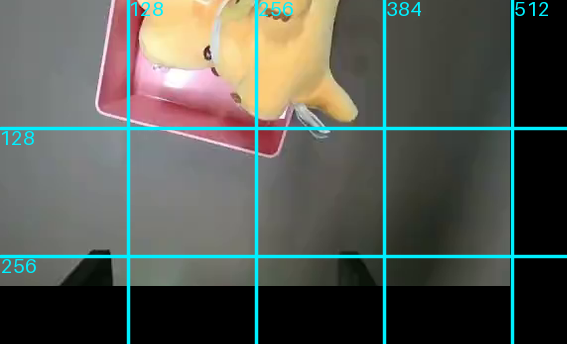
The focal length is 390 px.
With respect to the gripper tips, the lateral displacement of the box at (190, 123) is 7.7cm to the left.
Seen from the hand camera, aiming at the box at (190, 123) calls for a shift up.
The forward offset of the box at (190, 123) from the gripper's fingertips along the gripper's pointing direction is 37.5cm.
